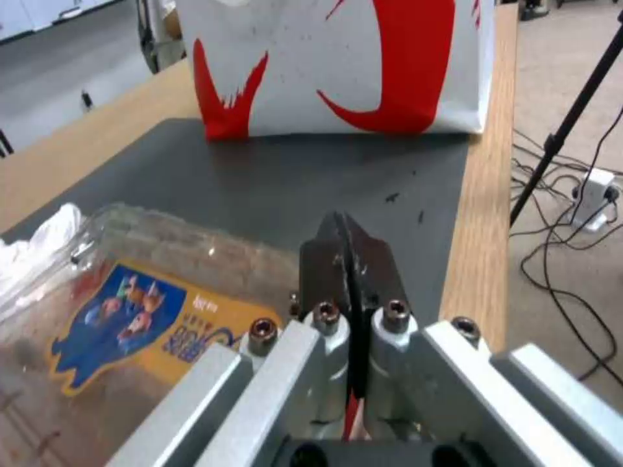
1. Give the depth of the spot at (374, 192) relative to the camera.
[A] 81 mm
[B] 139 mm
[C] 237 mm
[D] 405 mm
C
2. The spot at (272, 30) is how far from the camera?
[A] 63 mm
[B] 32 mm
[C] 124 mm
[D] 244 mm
D
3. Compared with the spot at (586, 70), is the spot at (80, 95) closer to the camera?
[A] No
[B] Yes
A
